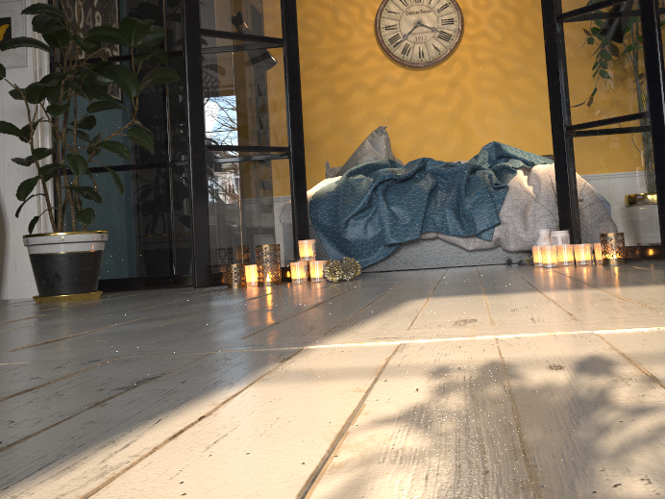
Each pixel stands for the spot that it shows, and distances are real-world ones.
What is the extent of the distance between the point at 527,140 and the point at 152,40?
3572mm

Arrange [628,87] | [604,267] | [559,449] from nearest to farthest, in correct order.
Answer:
1. [559,449]
2. [604,267]
3. [628,87]

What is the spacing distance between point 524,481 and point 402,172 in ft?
14.3

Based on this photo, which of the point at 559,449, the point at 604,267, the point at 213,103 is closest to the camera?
the point at 559,449

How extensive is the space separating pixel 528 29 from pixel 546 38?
2.75m

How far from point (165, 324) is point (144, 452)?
1412 millimetres

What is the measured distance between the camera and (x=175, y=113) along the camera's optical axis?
14.5ft

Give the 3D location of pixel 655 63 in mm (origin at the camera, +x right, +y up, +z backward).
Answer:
(1430, 816, -3632)

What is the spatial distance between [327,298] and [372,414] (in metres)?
1.82

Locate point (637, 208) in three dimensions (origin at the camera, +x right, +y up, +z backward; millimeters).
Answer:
(1382, 184, -3782)

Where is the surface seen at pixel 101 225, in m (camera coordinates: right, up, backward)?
(-1.20, 0.13, -4.51)

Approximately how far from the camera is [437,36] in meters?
6.79

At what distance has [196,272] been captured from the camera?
3945mm

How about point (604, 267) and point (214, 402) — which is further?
point (604, 267)

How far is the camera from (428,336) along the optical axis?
1448 mm

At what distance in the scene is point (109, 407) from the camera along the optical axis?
1.00 m

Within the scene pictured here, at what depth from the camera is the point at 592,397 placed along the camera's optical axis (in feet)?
2.76

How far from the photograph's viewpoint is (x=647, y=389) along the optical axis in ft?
2.82

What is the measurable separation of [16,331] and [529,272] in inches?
82.2

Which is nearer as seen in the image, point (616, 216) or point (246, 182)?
point (616, 216)

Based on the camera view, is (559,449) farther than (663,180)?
No

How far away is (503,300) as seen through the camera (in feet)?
7.03

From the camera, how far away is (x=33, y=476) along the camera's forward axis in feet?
2.32
